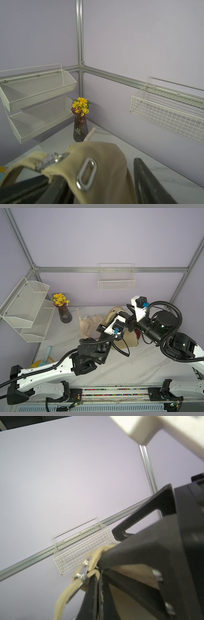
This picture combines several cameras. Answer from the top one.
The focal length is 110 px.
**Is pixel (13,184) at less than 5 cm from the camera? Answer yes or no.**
no

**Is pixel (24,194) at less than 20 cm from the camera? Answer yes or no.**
yes

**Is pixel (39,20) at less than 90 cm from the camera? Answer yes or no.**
yes

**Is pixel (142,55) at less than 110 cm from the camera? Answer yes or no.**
yes

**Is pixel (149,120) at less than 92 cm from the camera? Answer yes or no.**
yes

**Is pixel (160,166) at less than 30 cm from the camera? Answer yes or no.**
no

